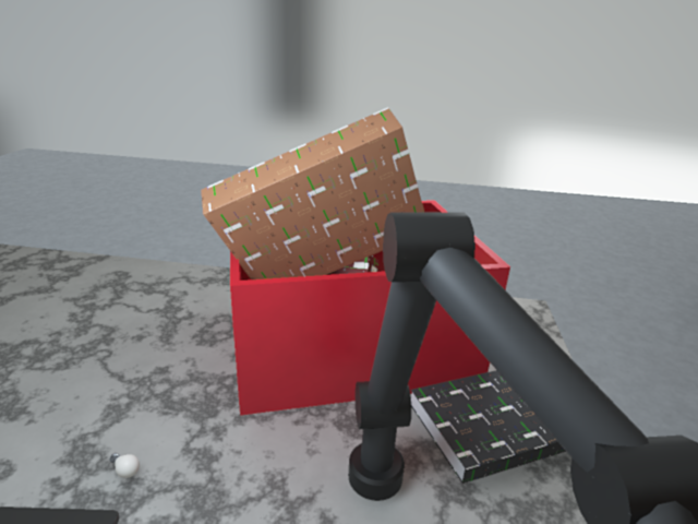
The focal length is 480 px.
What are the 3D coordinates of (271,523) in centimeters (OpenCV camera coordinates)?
(-9.1, 30.5, 55.8)

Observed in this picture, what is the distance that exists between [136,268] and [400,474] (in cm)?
80.6

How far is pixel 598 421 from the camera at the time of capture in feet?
0.91

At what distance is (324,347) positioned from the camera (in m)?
0.69

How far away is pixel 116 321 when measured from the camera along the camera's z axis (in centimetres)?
91.5

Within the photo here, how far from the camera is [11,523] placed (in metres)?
0.54

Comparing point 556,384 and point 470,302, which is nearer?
point 556,384

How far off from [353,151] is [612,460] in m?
0.45

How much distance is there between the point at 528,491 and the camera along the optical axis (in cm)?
61.1

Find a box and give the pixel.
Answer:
[316, 201]

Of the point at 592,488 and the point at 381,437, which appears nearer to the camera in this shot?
the point at 592,488

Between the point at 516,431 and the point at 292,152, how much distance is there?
0.49m

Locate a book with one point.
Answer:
(482,426)

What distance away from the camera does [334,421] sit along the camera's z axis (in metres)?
0.71

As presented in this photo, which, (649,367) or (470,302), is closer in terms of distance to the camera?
(470,302)

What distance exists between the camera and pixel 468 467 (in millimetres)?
608

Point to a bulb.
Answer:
(124, 464)

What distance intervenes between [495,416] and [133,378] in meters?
0.57

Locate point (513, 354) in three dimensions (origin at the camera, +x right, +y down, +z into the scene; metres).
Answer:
(0.105, 0.059, 0.304)

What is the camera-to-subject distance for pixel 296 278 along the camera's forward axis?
0.64 meters
